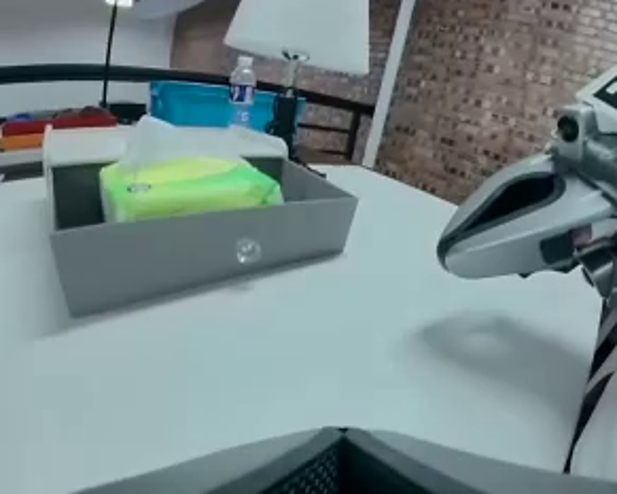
- The surface at [247, 5] and the tissue seen at [183, 187]: which of them is farther from the lens?
a) the tissue seen at [183, 187]
b) the surface at [247, 5]
- b
- Report the point-to-point distance between the container seen at [200, 261] and the lamp seen at [304, 5].
a) 0.372m
b) 0.087m
c) 0.179m
- a
- What's the distance to the container seen at [200, 261] from the camera position?
a) 0.219m
b) 0.118m
c) 0.035m
d) 0.064m
- a
